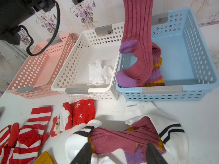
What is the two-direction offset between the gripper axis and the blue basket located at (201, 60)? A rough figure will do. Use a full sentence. To line the gripper up with the blue basket located at (201, 60), it should move 21 cm right and 3 cm up.
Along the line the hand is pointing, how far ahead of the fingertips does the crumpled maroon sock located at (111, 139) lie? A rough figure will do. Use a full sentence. Depth-wise, along the approach, the crumpled maroon sock located at (111, 139) lies in front of the fingers by 11 cm.
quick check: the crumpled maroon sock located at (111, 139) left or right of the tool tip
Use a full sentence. With respect to the fingers, the crumpled maroon sock located at (111, 139) is located on the left.
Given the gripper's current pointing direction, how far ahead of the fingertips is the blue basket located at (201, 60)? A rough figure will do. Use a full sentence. The blue basket located at (201, 60) lies ahead of the gripper tips, along the gripper axis, by 20 cm.
